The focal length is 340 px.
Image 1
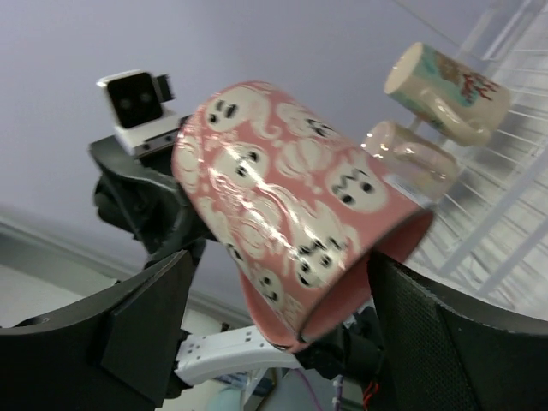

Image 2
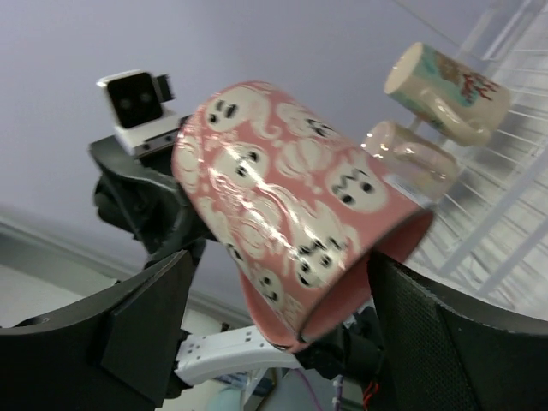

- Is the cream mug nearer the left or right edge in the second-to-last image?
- right
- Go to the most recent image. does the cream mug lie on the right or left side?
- right
